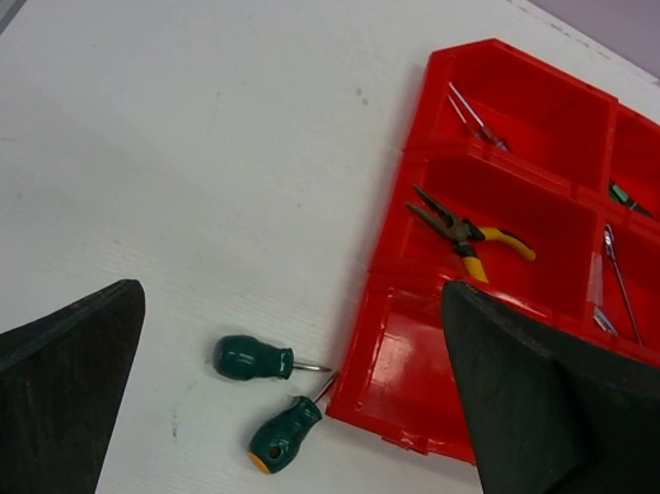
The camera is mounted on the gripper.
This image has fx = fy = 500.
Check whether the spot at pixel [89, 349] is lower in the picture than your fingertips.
Yes.
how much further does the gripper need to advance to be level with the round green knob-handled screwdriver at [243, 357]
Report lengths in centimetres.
Around 7.9 centimetres forward.
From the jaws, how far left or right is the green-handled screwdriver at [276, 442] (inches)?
Looks like 0.7 inches to the left.
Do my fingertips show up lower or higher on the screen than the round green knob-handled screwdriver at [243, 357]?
The fingertips are higher in the picture.
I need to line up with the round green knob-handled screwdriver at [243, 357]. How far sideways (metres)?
From here, 0.043 metres to the left.
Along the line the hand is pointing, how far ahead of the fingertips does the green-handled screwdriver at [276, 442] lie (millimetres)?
28 millimetres ahead.
